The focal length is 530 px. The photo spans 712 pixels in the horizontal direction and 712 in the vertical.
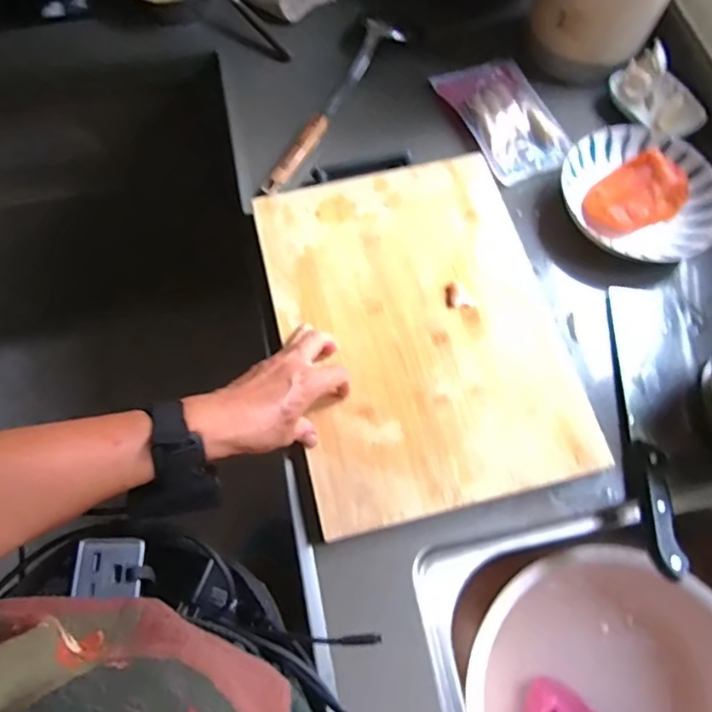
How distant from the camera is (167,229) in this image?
1397 millimetres

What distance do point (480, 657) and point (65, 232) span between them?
4.045 feet

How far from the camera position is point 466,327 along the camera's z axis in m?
0.548

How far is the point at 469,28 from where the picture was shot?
73.7cm

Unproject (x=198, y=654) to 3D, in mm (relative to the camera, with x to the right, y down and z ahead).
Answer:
(-91, 172, 306)

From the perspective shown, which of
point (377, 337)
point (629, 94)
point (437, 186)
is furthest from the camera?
point (629, 94)

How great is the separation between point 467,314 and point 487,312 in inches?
0.82

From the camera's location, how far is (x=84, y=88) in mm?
934

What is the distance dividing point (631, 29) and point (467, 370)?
1.548 ft

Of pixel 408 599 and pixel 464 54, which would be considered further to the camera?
pixel 464 54

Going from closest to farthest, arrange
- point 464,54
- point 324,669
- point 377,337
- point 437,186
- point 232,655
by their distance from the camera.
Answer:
point 232,655 < point 324,669 < point 377,337 < point 437,186 < point 464,54

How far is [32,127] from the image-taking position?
957 millimetres

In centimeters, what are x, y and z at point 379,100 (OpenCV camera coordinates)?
(3.0, -32.9, 67.6)

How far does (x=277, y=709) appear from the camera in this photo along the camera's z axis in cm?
31.2

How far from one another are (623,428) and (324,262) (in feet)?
1.140

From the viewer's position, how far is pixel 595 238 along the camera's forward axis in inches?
23.69

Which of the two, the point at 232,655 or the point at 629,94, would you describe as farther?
the point at 629,94

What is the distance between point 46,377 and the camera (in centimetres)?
146.0

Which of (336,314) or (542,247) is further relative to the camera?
(542,247)

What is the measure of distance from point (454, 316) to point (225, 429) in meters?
0.272

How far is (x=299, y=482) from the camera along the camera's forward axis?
1.689 ft

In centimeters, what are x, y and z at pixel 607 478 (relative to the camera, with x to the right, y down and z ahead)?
(24.3, 11.8, 51.7)

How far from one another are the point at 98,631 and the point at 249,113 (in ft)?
1.985
